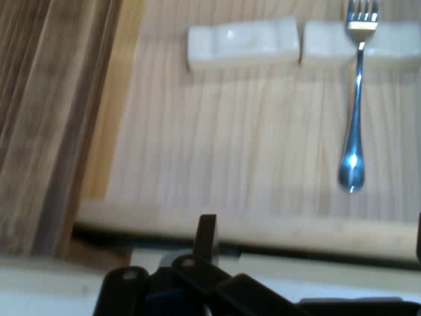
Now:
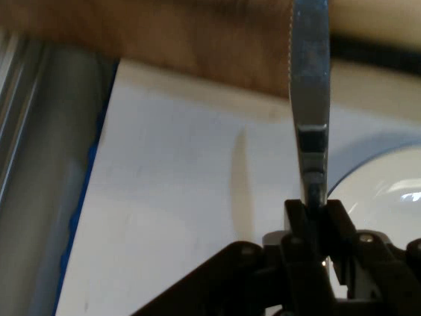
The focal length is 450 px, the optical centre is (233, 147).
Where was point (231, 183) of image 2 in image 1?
out of view
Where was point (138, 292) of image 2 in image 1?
out of view
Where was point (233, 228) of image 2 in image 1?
out of view
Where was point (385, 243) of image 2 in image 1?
on the gripper
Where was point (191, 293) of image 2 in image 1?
on the gripper
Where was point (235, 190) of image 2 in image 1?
out of view
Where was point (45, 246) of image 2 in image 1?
out of view
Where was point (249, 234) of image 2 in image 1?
out of view
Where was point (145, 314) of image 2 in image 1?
on the gripper
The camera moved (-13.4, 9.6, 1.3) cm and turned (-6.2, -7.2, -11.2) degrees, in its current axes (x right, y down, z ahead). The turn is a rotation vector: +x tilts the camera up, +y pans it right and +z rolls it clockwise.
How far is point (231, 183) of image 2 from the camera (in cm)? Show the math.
Match in image 1: out of view, so can't triangulate
Depth by eye ≈ 39.1 cm
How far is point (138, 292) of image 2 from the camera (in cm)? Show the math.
Match in image 1: out of view, so can't triangulate
Depth by eye ≈ 37.8 cm
